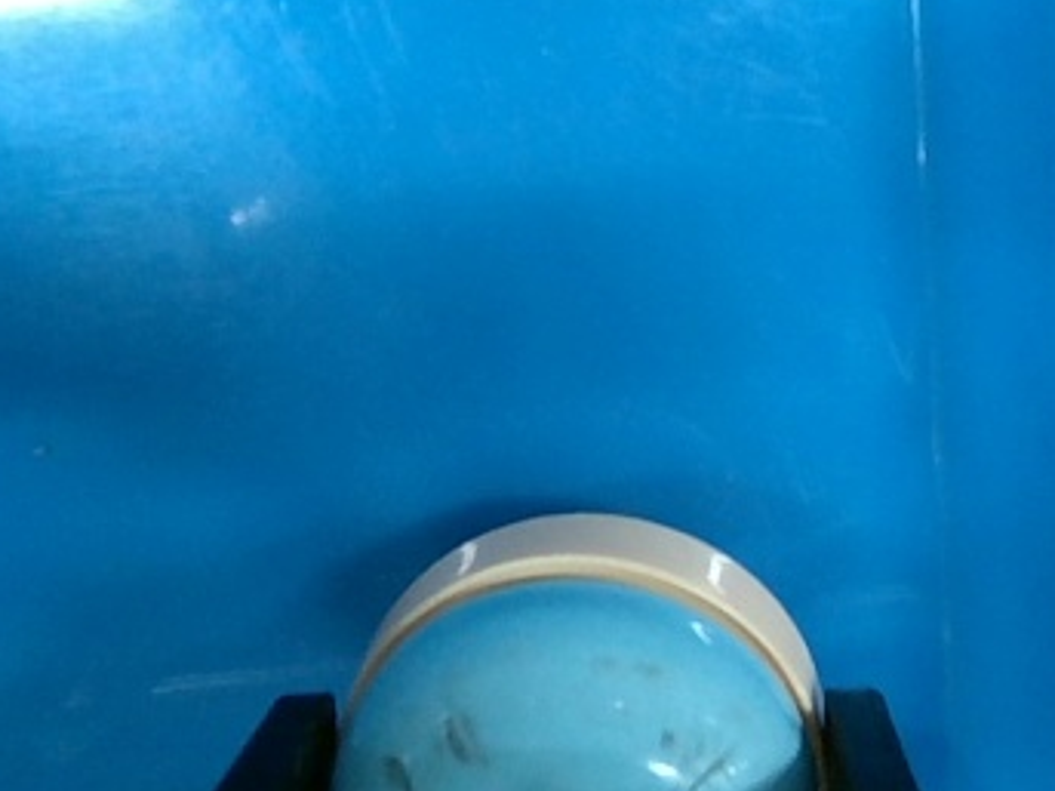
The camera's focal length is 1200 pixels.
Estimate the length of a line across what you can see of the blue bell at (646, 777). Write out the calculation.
Real size ≈ 5.6 cm
Edges: (333, 777), (822, 777)
Size in pixels = 822 - 333 = 489 px
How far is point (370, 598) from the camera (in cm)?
17.7
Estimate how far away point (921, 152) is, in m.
0.163
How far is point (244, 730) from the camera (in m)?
0.182
